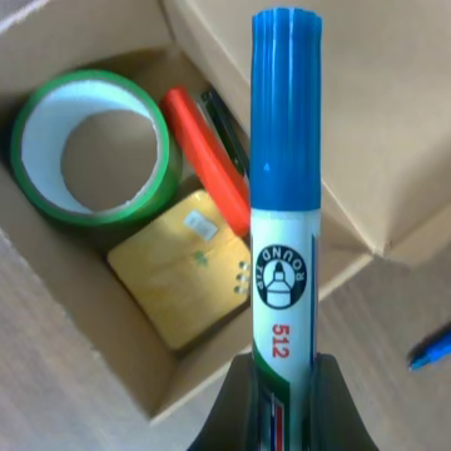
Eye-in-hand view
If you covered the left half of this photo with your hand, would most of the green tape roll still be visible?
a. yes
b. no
b.
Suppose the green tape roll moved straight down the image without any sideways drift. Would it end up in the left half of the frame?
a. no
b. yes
b.
